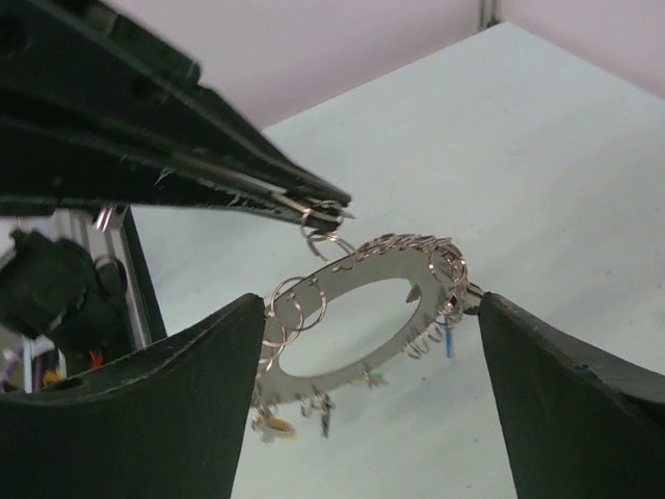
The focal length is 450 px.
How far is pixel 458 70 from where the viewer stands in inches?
27.95

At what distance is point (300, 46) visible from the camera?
73.1 centimetres

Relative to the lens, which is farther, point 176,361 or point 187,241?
point 187,241

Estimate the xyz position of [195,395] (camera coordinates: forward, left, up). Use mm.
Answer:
(95, 28, -30)

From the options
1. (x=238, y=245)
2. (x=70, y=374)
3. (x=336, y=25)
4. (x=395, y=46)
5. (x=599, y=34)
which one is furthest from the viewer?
(x=395, y=46)

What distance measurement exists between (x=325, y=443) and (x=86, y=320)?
0.271 meters

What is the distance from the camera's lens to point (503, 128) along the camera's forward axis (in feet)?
1.978

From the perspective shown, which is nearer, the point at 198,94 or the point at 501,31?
the point at 198,94

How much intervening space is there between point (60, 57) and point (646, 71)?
2.371ft

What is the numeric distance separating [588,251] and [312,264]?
1.001ft

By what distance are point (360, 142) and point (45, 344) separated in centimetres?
46.3

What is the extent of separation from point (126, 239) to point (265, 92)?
329 millimetres

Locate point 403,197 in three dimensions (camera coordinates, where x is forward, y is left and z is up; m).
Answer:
(0.560, -0.091, 0.066)

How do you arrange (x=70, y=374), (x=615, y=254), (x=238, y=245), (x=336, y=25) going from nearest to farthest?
(x=615, y=254) → (x=70, y=374) → (x=238, y=245) → (x=336, y=25)

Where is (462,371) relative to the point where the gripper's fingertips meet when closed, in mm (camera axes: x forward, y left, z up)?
(257, -108, -96)

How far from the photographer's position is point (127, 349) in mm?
497

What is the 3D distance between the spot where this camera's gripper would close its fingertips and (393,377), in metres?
0.292

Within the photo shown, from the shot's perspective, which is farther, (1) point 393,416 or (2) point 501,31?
(2) point 501,31

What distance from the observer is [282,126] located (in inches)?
27.99

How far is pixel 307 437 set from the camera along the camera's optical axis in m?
0.403

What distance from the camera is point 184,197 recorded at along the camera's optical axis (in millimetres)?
147

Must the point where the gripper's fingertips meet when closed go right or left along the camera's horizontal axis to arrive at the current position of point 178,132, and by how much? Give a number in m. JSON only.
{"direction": "left", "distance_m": 0.060}

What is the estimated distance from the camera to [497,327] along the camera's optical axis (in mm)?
126

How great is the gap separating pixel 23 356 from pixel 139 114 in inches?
20.41

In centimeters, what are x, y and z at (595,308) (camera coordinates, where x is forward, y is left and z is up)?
(41.3, -25.8, -5.7)

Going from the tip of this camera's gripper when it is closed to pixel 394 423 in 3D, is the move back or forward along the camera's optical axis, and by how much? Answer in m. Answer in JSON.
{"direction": "forward", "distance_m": 0.243}

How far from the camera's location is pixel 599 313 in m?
0.409
